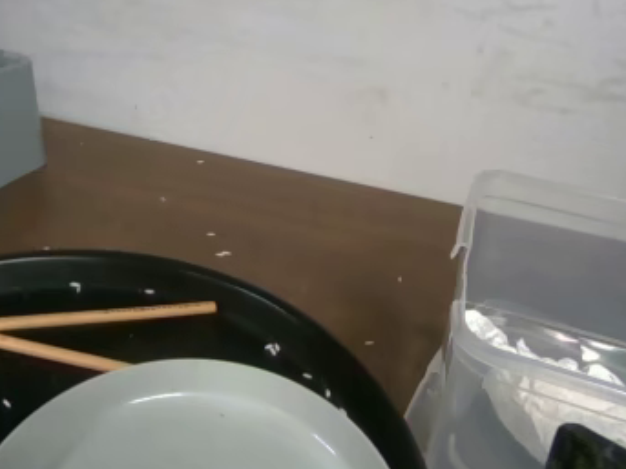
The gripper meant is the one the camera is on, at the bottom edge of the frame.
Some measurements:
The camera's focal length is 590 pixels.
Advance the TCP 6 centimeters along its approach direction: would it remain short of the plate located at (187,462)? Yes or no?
Yes.
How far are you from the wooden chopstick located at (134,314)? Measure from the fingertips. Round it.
30 centimeters.
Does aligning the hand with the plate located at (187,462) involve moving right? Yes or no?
No.
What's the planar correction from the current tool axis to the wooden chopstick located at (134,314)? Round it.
8 centimeters left, 13 centimeters down.
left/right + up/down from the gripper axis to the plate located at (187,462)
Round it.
4 centimeters left, 15 centimeters down.
